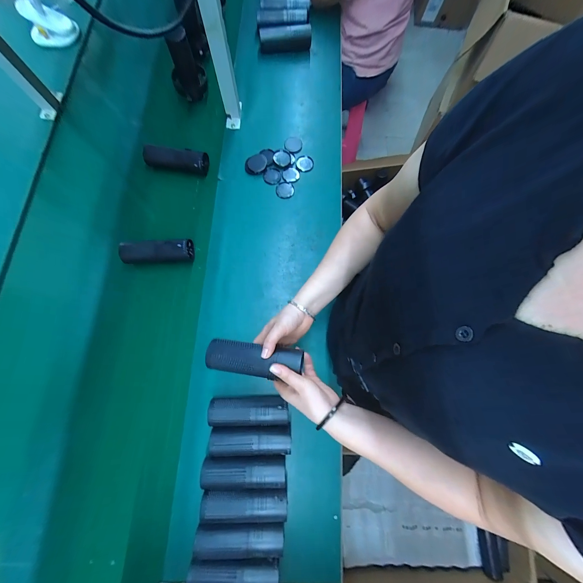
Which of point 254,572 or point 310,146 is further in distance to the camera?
point 310,146

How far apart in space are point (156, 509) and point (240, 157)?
3.054 feet

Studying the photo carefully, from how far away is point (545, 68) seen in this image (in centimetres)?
16.2

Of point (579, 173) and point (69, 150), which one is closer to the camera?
point (579, 173)

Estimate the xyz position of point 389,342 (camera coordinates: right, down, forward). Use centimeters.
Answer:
(9.9, 5.2, 25.2)

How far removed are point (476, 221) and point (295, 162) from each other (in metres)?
0.614

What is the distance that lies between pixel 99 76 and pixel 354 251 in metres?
1.131

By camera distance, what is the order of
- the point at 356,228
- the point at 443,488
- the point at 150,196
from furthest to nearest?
the point at 150,196 > the point at 356,228 > the point at 443,488

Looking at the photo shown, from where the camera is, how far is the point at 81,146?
923 millimetres

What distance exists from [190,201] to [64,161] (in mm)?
476

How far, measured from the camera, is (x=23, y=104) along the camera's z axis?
692mm

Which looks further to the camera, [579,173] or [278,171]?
[278,171]

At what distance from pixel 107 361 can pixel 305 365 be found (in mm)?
501

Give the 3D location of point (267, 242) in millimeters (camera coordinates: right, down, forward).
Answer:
(-61, -128, 654)

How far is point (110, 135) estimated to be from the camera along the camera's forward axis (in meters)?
1.059

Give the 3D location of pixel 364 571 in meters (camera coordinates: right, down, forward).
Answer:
(0.233, 0.899, 0.801)

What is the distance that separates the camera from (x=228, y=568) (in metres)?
0.449

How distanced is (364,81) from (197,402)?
1289 millimetres

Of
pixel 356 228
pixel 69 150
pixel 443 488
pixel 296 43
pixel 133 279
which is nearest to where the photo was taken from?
pixel 443 488

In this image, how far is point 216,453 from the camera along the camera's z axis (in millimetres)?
490

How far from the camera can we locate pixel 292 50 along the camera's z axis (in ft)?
2.649

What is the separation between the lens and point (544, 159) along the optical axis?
16.1 cm

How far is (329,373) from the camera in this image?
563mm
